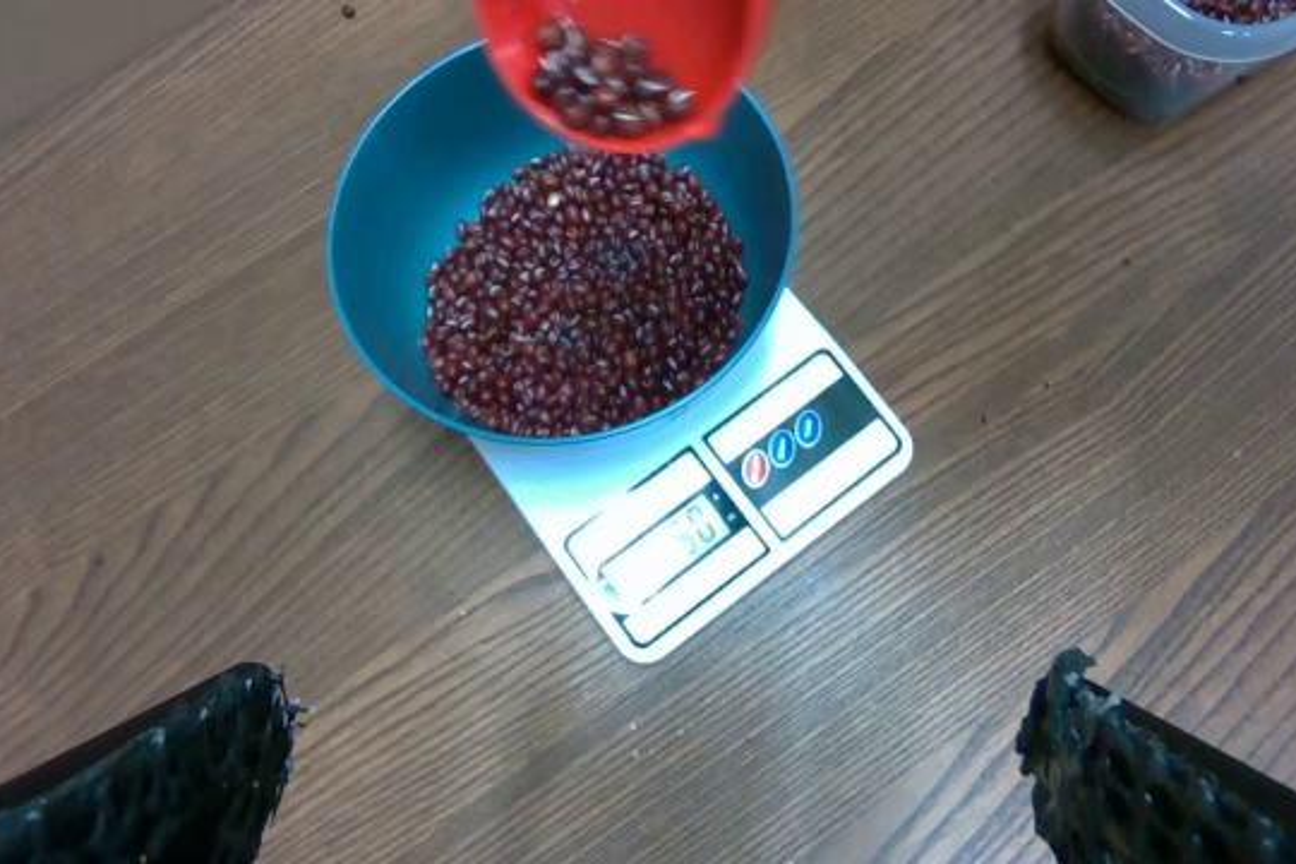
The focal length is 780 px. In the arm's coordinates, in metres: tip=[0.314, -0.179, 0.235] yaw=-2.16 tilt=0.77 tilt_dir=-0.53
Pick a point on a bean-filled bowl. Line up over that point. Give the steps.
Bean-filled bowl: at (390, 265)
Where the gripper would land: (697, 693)
Error right in the image ≈ -0.120 m
Error up in the image ≈ 0.162 m
Image right, in the arm's axes = (cos(yaw), sin(yaw)) = (cos(-2.16), sin(-2.16)) = (-0.556, -0.831)
Image up, in the arm's axes = (-sin(yaw), cos(yaw)) = (0.831, -0.556)
Move = error right × image right + error up × image up = -0.120 × (-0.556, -0.831) + 0.162 × (0.831, -0.556) = (0.201, 0.010) m
Target = tip + move = (0.314, -0.179) + (0.201, 0.010) = (0.515, -0.169) m
Distance to move = √(0.201² + 0.010²) = 0.201 m
Lined up already (within 0.02 m)? 0.201 ≥ 0.02, so no
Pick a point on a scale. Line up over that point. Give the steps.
Scale: at (723, 490)
Where the gripper would land: (697, 693)
Error right in the image ≈ 0.013 m
Error up in the image ≈ 0.082 m
Image right, in the arm's axes = (cos(yaw), sin(yaw)) = (cos(-2.16), sin(-2.16)) = (-0.556, -0.831)
Image up, in the arm's axes = (-sin(yaw), cos(yaw)) = (0.831, -0.556)
Move = error right × image right + error up × image up = 0.013 × (-0.556, -0.831) + 0.082 × (0.831, -0.556) = (0.061, -0.056) m
Target = tip + move = (0.314, -0.179) + (0.061, -0.056) = (0.375, -0.235) m
Distance to move = √(0.061² + (-0.056)²) = 0.083 m
Lined up already (within 0.02 m)? 0.083 ≥ 0.02, so no
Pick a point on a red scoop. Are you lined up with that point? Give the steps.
Red scoop: at (733, 44)
Where the gripper would land: (697, 693)
Error right in the image ≈ 0.013 m
Error up in the image ≈ 0.132 m
Image right, in the arm's axes = (cos(yaw), sin(yaw)) = (cos(-2.16), sin(-2.16)) = (-0.556, -0.831)
Image up, in the arm's axes = (-sin(yaw), cos(yaw)) = (0.831, -0.556)
Move = error right × image right + error up × image up = 0.013 × (-0.556, -0.831) + 0.132 × (0.831, -0.556) = (0.102, -0.084) m
Target = tip + move = (0.314, -0.179) + (0.102, -0.084) = (0.416, -0.263) m
Distance to move = √(0.102² + (-0.084)²) = 0.132 m
Lined up (within 0.02 m)? 0.132 ≥ 0.02, so no
